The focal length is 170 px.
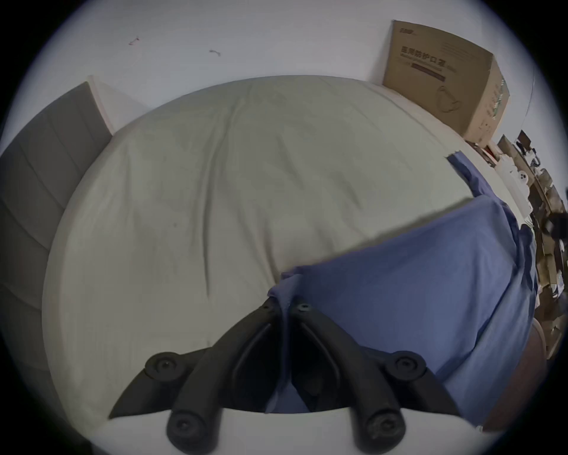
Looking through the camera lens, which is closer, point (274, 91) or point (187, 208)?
point (187, 208)

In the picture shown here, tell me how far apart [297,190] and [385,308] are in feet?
0.42

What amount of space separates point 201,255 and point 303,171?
0.13 metres

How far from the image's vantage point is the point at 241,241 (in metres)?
0.13

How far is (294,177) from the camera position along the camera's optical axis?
169mm

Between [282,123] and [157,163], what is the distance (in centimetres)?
21.1

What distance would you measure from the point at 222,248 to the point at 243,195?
2.26 inches

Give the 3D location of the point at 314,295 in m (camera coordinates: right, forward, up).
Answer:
(0.023, 0.118, -0.050)

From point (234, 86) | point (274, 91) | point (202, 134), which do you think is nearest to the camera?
point (202, 134)

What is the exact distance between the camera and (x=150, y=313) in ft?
0.32

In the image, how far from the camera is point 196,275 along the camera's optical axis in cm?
11.8

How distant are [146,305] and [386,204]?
0.24 m

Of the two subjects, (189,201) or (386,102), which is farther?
(386,102)

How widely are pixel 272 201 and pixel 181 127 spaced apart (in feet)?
0.96

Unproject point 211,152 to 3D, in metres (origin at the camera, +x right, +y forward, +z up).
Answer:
(-0.099, 0.200, 0.102)

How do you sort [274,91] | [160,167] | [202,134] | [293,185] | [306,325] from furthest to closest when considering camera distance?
[274,91], [202,134], [160,167], [293,185], [306,325]

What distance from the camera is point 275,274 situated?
119mm

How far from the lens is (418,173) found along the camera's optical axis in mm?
182

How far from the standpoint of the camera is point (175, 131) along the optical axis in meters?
0.26

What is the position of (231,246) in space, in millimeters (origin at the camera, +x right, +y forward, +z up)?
(-42, 131, -14)

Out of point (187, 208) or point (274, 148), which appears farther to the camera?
point (274, 148)

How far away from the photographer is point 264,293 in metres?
0.11

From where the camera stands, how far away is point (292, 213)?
0.480 feet
